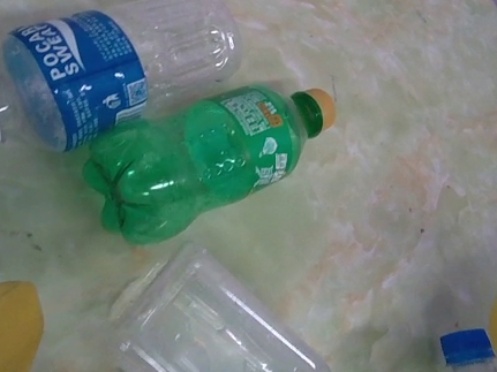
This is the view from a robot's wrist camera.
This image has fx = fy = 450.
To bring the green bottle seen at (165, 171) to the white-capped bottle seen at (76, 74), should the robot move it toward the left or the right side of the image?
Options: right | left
left
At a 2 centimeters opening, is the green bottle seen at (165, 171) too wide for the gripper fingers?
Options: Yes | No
Yes
